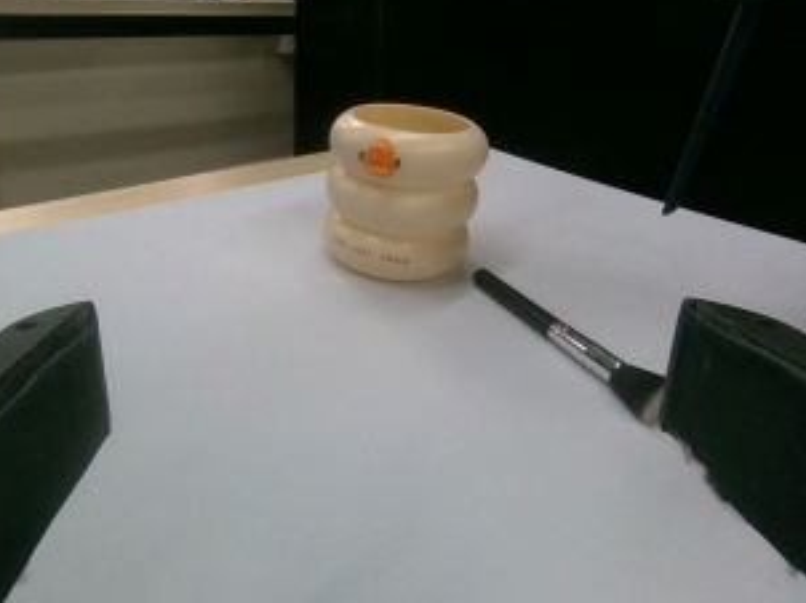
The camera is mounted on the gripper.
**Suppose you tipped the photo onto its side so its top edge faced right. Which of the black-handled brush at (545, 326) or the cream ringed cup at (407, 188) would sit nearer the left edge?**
The black-handled brush

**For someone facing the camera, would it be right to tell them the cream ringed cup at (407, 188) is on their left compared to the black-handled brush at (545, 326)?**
No

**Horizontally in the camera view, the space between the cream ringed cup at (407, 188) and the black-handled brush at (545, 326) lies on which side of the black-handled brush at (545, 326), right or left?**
Left

